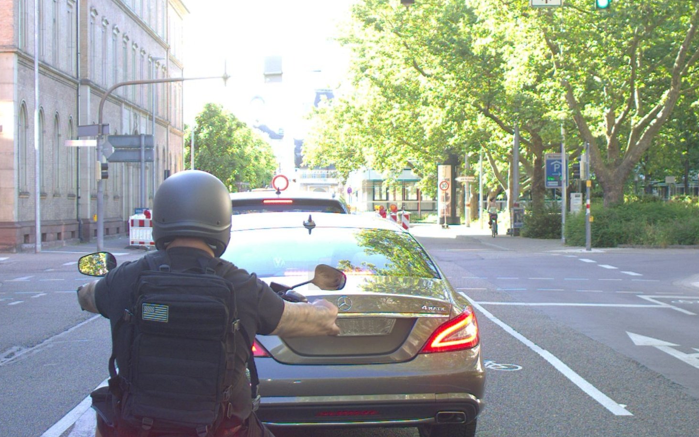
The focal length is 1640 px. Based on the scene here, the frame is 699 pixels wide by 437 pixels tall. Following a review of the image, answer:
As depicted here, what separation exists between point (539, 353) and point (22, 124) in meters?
34.0

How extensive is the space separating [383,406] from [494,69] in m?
62.1

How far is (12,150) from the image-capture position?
158 feet

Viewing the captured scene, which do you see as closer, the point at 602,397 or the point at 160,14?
the point at 602,397

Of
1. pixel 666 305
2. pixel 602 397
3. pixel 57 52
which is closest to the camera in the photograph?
pixel 602 397

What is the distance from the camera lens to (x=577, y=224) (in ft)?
200

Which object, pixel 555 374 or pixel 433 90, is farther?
pixel 433 90

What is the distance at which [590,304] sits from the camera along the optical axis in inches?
980

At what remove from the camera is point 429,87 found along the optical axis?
2977 inches

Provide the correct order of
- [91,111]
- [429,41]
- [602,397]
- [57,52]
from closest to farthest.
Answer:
[602,397] → [57,52] → [91,111] → [429,41]

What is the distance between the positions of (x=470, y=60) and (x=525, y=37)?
472 inches

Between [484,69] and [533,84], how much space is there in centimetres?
1115

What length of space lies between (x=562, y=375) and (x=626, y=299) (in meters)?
12.0

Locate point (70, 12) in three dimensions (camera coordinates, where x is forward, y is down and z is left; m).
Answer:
(56.62, -7.05, 9.62)

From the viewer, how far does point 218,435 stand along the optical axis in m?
4.86

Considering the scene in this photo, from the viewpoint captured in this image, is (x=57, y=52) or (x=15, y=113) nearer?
(x=15, y=113)

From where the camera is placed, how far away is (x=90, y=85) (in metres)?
60.0

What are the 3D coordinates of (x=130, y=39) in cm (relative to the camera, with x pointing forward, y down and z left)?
(6976, -755, 929)

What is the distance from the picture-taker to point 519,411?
39.4ft

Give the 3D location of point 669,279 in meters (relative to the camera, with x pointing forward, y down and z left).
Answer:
(32.74, 1.21, -6.38)

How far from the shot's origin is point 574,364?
15.5m

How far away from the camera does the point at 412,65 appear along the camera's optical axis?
75.9 meters

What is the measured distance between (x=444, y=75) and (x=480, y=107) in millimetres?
2619
